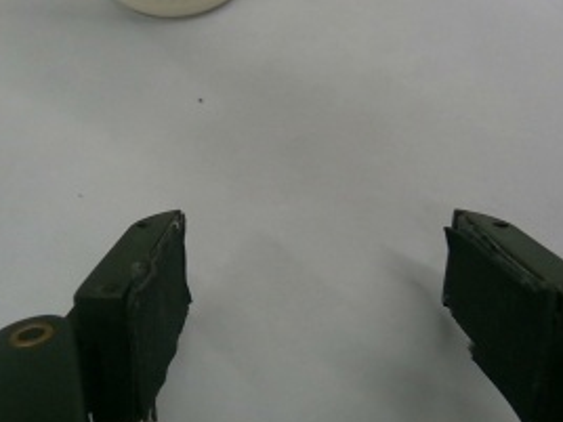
[request] Next: the surface at x=414, y=68 or the surface at x=387, y=250, which is closer to the camera?
[reply] The surface at x=387, y=250
[request] Depth to the surface at x=410, y=9, please.
[reply] 160 mm
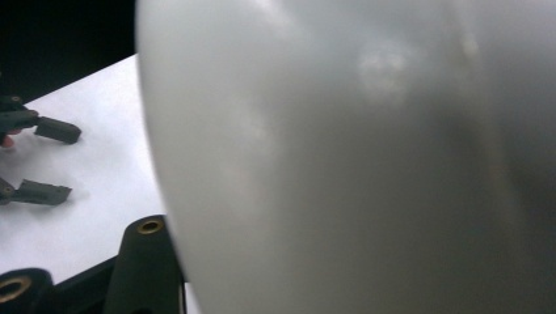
[request] Depth to the surface at x=67, y=134, please.
[reply] 325 mm
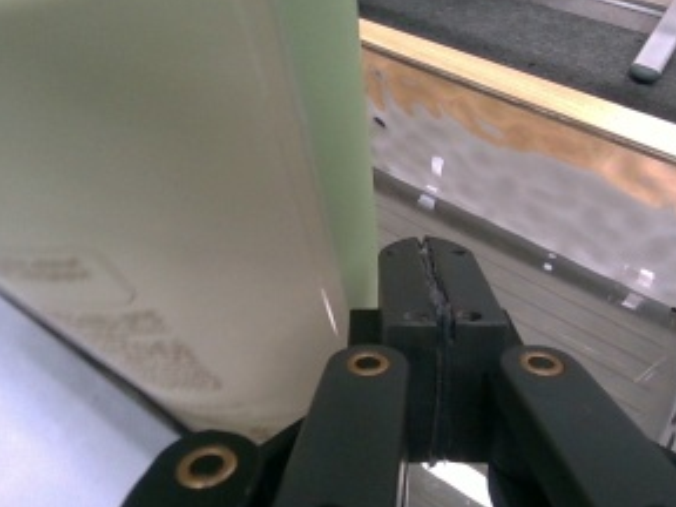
[request] Depth to the surface at x=663, y=95, please.
[reply] 1113 mm
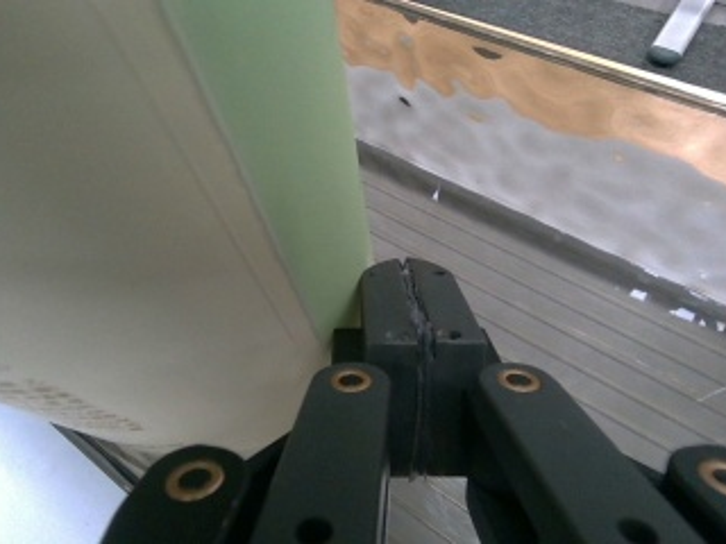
[request] Depth to the surface at x=96, y=461, please.
[reply] 172 mm
